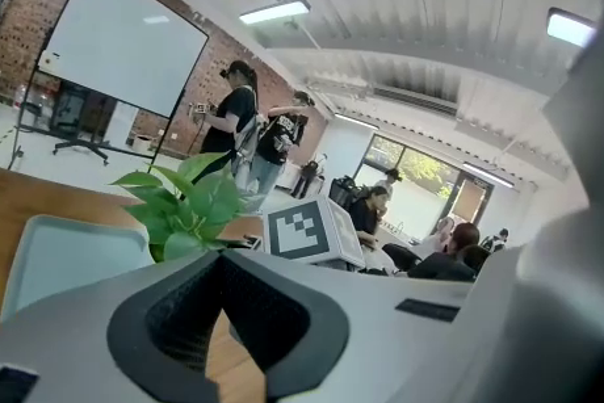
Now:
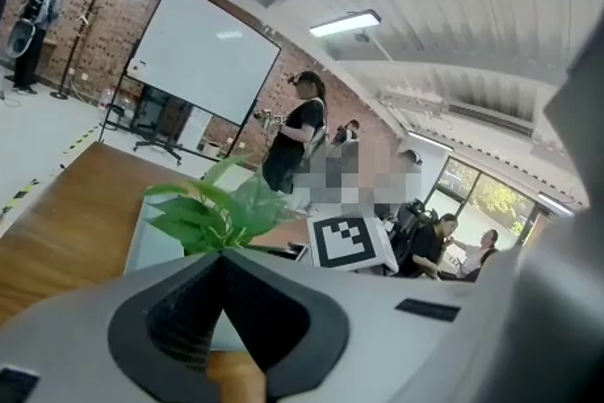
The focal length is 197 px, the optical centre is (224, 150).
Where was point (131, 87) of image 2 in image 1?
[48, 81]
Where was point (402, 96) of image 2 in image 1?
[329, 81]
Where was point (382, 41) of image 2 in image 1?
[311, 29]
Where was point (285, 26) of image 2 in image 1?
[215, 13]
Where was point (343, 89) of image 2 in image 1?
[272, 76]
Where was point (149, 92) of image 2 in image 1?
[69, 85]
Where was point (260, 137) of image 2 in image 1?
[193, 126]
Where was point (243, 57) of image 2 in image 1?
[170, 44]
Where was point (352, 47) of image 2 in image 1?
[281, 35]
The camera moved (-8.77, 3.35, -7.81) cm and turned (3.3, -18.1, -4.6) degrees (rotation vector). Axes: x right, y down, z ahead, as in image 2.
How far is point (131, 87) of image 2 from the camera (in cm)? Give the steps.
Same point in image 1: (48, 81)
Lens distortion: too large to triangulate
Depth ≈ 270.8 cm
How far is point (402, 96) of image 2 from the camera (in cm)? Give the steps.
Same point in image 1: (329, 81)
Lens distortion: too large to triangulate
Depth ≈ 357.5 cm
